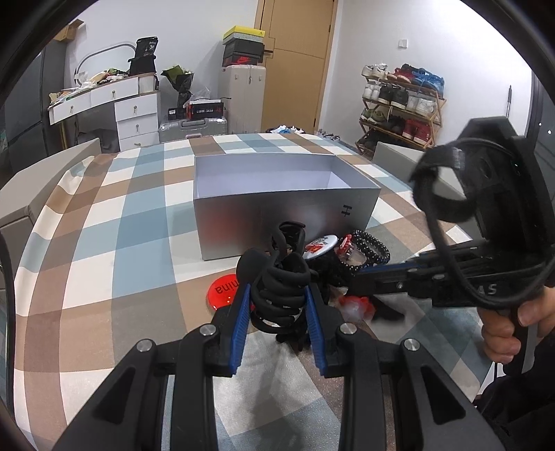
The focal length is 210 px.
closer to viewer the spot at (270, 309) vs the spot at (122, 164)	spot at (270, 309)
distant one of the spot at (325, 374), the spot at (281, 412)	spot at (281, 412)
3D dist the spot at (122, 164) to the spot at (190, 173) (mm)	192
